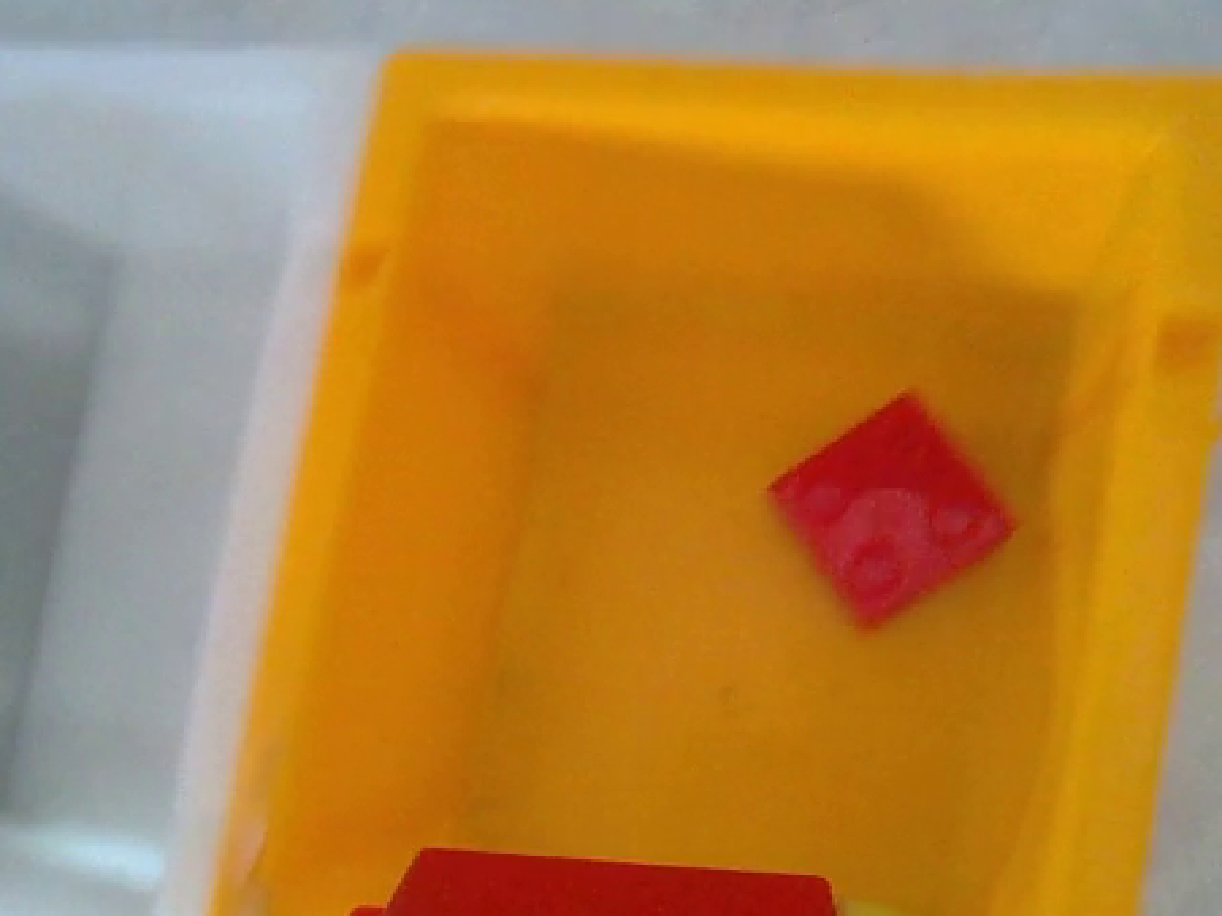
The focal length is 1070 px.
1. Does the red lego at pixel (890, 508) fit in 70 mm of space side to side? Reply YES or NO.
YES
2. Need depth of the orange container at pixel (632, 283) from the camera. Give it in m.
0.216 m
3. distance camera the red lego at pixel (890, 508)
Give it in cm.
19.2 cm
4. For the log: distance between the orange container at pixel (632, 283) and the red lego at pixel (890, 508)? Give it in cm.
6.9 cm
